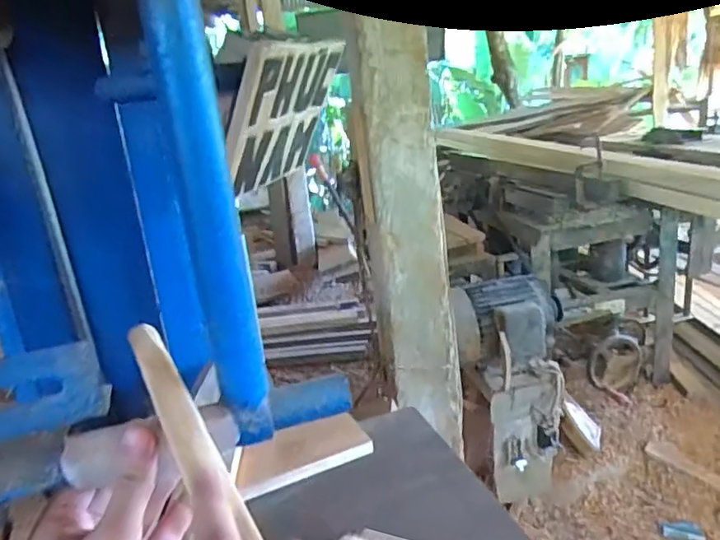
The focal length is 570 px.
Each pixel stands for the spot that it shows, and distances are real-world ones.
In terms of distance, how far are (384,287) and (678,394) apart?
3.881ft

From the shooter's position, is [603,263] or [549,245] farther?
[603,263]

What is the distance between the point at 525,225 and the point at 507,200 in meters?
0.095

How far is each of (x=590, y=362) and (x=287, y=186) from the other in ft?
5.544

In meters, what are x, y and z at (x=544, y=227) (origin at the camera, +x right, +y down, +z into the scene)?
(0.521, -0.120, 1.618)

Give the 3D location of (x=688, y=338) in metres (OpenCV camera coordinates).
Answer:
(1.092, 0.229, 1.909)

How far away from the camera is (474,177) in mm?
1790

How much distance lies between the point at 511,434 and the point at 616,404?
556 millimetres

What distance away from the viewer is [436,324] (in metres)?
1.223

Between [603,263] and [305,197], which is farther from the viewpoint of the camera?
[305,197]

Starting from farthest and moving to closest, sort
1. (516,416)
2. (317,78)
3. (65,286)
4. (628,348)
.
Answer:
(628,348)
(516,416)
(65,286)
(317,78)

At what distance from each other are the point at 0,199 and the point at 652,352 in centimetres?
186.3

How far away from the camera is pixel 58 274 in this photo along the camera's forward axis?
784 millimetres

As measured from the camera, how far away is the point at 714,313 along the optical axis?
7.218 ft

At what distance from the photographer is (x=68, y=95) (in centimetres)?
73.3

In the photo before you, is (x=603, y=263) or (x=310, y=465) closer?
(x=310, y=465)

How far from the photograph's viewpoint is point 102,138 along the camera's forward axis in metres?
0.789

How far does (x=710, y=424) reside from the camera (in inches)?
66.60

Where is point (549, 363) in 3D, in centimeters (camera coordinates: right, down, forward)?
(47.2, 23.3, 143.2)

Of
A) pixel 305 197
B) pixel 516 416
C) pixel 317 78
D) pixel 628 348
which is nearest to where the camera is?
pixel 317 78

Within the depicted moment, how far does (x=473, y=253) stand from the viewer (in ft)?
5.317

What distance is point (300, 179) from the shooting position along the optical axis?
281.3cm

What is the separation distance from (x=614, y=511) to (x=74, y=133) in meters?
1.538
